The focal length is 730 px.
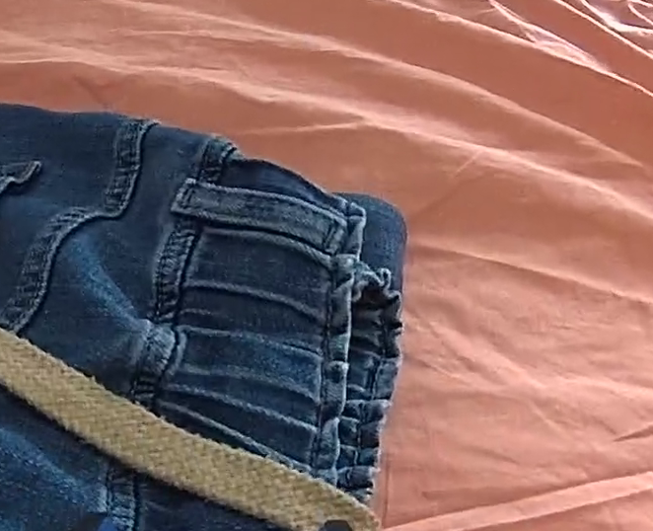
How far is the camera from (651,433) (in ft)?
0.727

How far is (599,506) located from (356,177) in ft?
0.596

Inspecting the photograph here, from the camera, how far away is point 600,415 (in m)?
0.227

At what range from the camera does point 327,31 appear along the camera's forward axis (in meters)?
0.464

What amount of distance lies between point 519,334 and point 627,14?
1.481ft

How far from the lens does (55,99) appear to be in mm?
363

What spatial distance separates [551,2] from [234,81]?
0.996 ft

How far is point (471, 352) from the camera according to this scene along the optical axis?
0.246 meters

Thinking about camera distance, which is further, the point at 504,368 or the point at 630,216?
the point at 630,216

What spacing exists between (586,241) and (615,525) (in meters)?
0.143

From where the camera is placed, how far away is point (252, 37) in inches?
17.13

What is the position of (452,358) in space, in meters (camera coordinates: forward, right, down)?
(0.243, 0.042, 0.030)

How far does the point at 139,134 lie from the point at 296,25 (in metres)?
0.254

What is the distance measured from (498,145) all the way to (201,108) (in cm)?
15.0

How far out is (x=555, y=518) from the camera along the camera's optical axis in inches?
7.65

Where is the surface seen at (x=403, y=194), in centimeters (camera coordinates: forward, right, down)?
(32.1, 3.4, -3.1)

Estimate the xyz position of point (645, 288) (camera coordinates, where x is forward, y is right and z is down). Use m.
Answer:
(0.285, 0.132, 0.006)

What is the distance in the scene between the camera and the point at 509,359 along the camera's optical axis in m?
0.245

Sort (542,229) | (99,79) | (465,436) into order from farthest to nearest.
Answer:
(99,79)
(542,229)
(465,436)

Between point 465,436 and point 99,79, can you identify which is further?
point 99,79

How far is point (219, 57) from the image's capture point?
417mm

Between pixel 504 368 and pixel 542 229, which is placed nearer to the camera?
pixel 504 368

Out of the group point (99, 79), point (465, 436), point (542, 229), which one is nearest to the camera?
point (465, 436)
